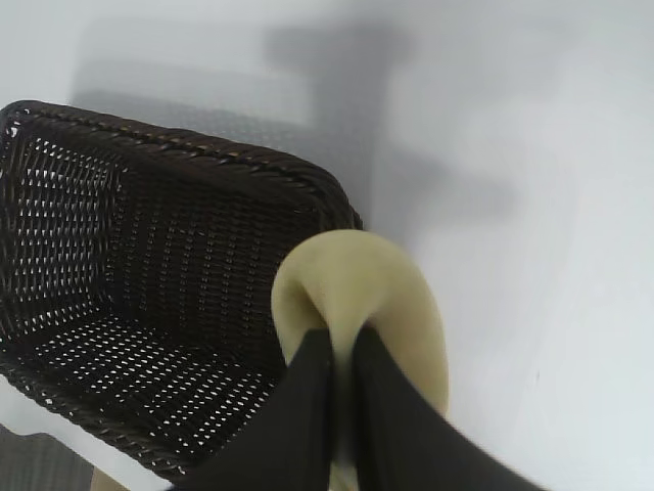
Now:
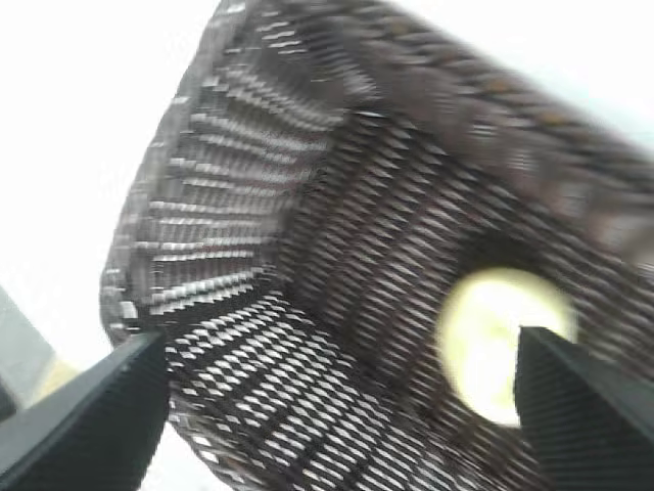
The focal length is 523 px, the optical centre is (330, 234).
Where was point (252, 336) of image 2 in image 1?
[90, 338]
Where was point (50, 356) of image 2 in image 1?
out of view
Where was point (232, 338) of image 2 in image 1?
[73, 342]
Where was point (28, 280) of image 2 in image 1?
out of view
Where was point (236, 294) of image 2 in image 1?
[77, 316]
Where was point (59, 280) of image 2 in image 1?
out of view
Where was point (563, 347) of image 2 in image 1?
on the gripper
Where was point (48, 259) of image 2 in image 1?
out of view
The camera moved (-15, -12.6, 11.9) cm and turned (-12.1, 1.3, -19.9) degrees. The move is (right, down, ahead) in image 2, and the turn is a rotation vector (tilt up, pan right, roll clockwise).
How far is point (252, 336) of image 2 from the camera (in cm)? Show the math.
Match in image 1: (90, 338)
Lens distortion: small
Without the rotation = (90, 338) rotated by (12.1, -1.3, 19.9) degrees = (74, 139)
Disparity in y = 139 − 336 = -197 px
Pixels from centre = 139 − 234 = -95 px
Depth = (focal length × move down − pixels from centre × move ahead) ÷ disparity = (523 × (-12.6) − (-95) × 11.9) ÷ (-197) = (-6589.8 − (-1130.5)) ÷ (-197) = -5459.3 ÷ (-197) = 27.7 cm
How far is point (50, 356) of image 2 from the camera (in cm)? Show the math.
Match in image 1: out of view, so can't triangulate
Depth by eye ≈ 36.3 cm
